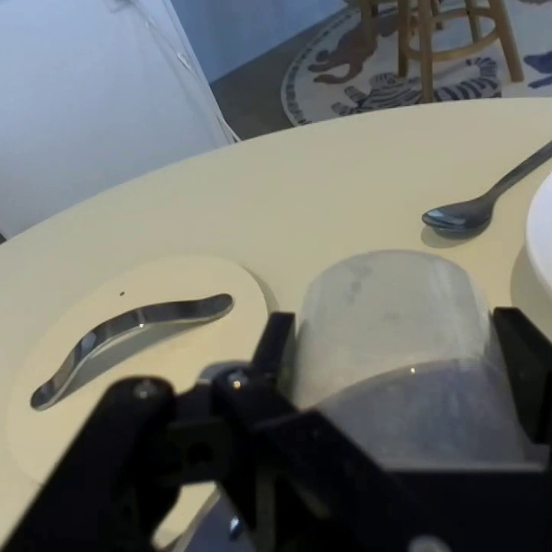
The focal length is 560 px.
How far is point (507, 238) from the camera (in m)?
0.39
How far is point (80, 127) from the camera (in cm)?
135.4
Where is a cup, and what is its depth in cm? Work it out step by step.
Pixel: (392, 330)
Edge pixels: (295, 366), (501, 353)
Size in the image = √((501 − 295)² + (366 − 353)²) = 206 px
Real size ≈ 5.5 cm
Depth = focal length × real size / size in the image = 560 × 5.5 / 206 = 15.0 cm
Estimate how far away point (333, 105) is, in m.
2.21
